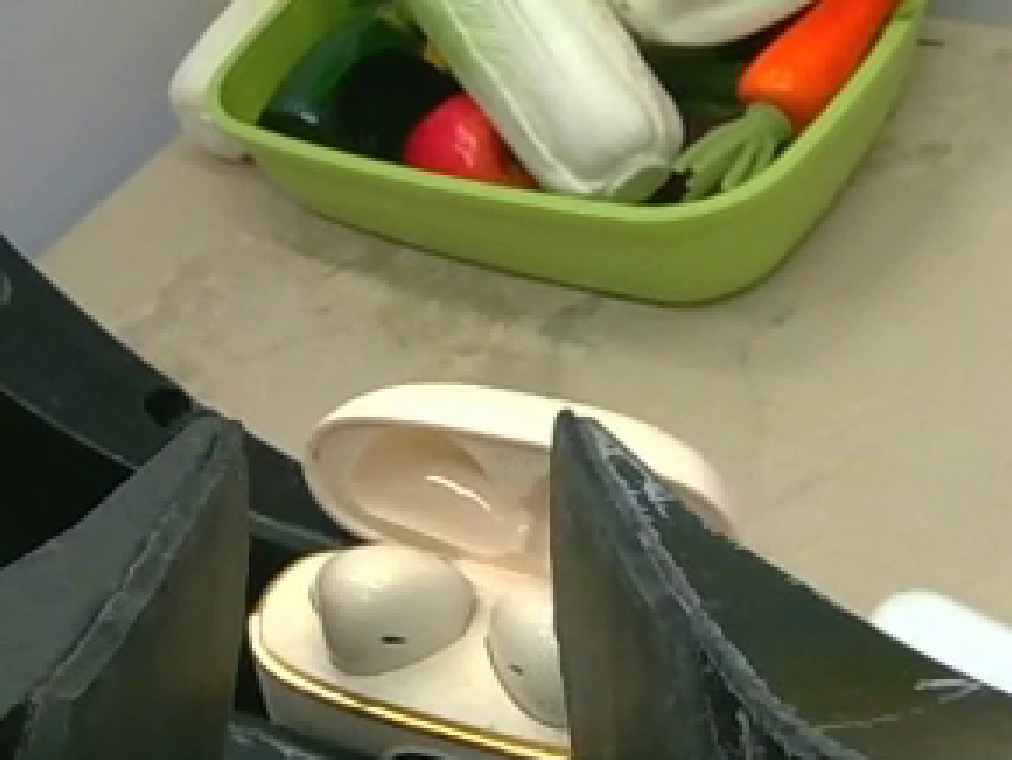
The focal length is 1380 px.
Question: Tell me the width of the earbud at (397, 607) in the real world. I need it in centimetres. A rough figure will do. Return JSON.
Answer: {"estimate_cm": 2}

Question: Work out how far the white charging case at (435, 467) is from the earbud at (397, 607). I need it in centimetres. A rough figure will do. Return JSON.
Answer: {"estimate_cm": 2}

